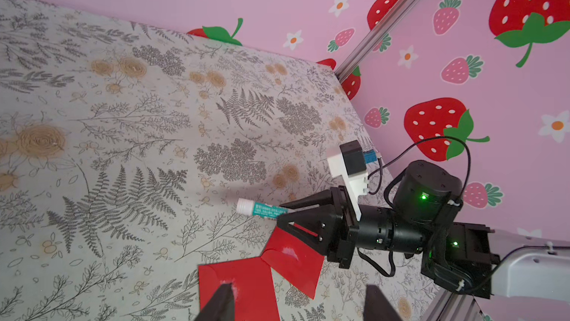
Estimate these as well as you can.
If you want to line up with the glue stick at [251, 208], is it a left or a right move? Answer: Left
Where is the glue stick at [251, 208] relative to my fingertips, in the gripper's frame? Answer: 7.2 cm left; 12.5 cm down; 20.1 cm forward
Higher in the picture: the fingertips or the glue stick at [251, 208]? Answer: The glue stick at [251, 208]
